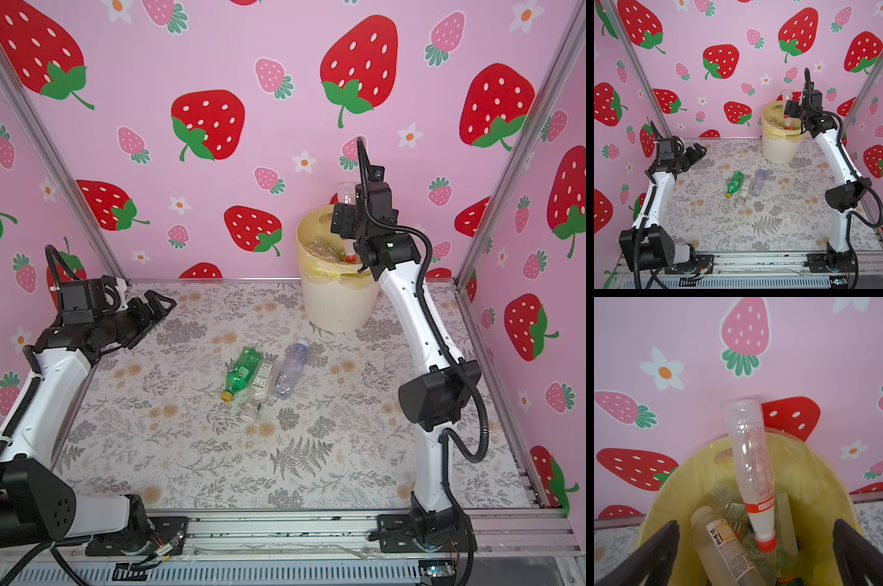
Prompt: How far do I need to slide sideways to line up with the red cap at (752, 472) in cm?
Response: 0.2cm left

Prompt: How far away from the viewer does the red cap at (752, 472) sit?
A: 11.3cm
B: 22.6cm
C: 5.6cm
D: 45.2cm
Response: B: 22.6cm

